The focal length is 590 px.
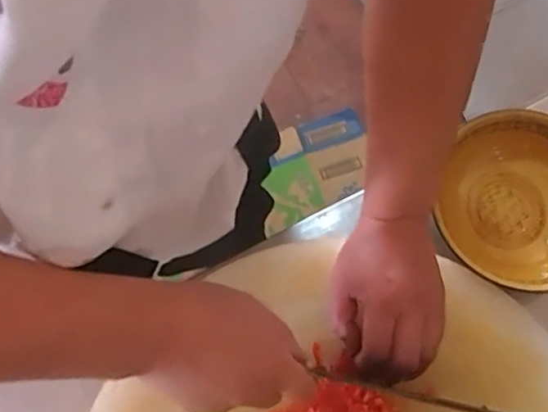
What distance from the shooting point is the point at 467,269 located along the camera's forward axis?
1.787ft

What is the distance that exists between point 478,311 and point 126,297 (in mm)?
321

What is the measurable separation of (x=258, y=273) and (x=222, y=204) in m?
0.077

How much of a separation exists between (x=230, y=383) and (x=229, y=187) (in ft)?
0.628

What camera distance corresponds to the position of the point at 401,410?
51.0 centimetres

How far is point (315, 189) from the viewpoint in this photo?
1.496m

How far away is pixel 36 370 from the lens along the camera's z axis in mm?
346

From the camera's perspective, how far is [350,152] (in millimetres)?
1502

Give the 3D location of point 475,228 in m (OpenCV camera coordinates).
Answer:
(0.215, 0.024, 0.604)

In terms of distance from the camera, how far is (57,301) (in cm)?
35.6

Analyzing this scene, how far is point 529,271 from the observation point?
548 mm

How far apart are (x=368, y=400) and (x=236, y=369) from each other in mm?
167

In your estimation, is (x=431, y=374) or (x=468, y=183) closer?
(x=431, y=374)

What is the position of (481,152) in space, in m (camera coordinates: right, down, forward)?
(0.217, -0.056, 0.590)

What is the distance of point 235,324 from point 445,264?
23.2cm

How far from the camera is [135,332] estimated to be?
37.5 cm

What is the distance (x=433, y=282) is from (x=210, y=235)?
21.1 cm

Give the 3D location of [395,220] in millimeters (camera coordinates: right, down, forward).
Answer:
(106, 12, 498)

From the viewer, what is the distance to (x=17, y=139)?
292mm
